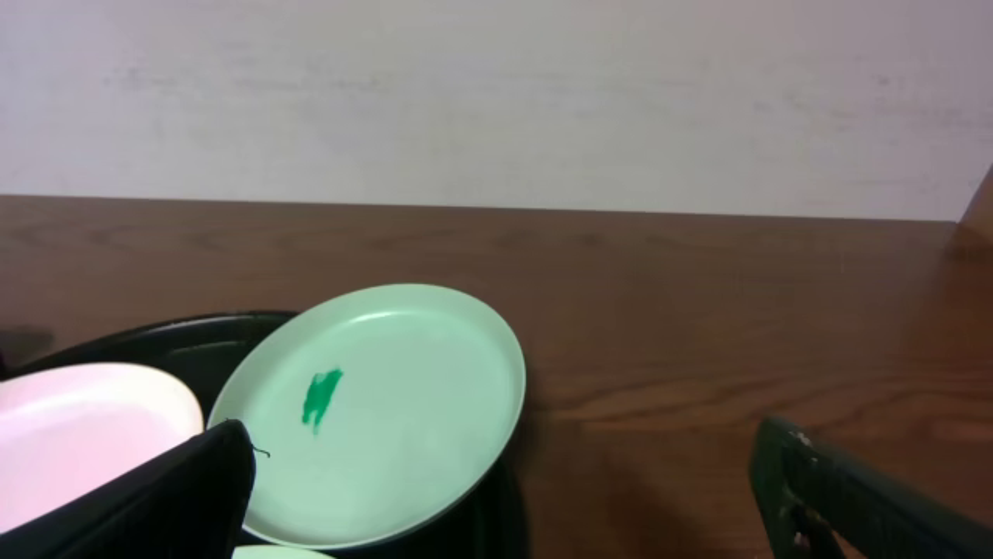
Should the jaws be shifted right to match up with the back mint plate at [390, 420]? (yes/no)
no
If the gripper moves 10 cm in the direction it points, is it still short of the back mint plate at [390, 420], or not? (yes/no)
yes
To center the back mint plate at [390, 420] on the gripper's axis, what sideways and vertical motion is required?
left 6.1 cm, down 13.0 cm
